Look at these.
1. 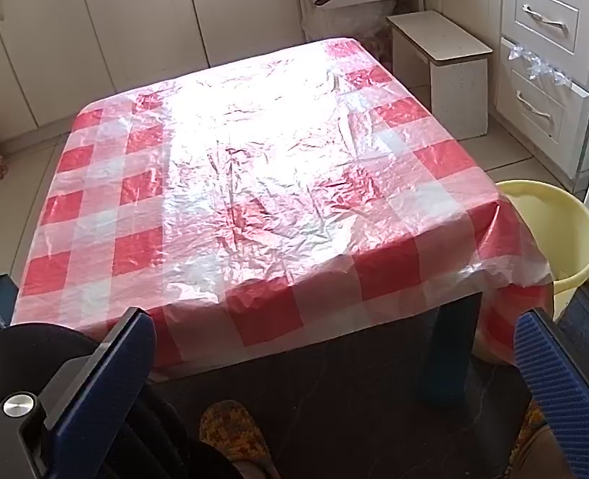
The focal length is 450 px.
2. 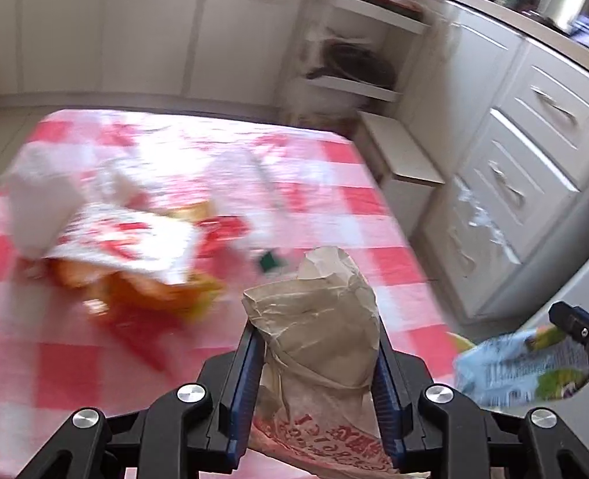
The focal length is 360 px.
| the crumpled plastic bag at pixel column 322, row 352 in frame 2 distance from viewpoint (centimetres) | 10.0 |
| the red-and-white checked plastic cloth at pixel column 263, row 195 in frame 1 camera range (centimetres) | 45.3 |
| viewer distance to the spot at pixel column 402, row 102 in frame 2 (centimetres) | 117.5 |
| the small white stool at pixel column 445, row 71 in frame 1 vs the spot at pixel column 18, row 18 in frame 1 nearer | small white stool at pixel column 445, row 71 in frame 1 |
